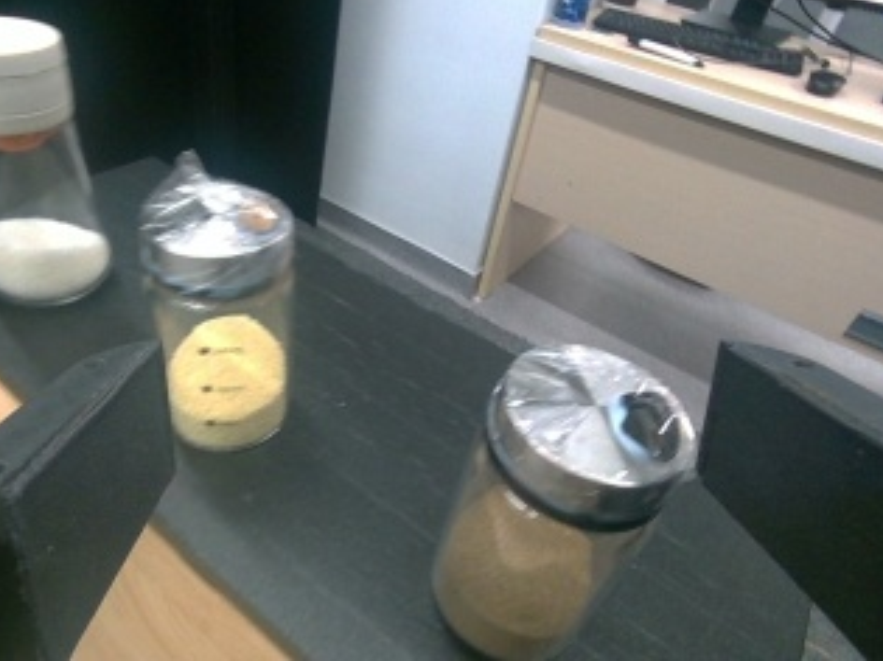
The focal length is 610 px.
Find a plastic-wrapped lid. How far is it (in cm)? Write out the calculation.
Pixel: (592, 443)
Opposite edges: (502, 379), (668, 489)
Size in the image = √((668 − 502)² + (489 − 379)²) = 199 px
True size ≈ 5.5 cm
Depth = focal length × true size / size in the image = 610 × 5.5 / 199 = 16.9 cm
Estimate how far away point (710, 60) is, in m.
1.463
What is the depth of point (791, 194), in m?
1.241
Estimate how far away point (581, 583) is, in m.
0.191
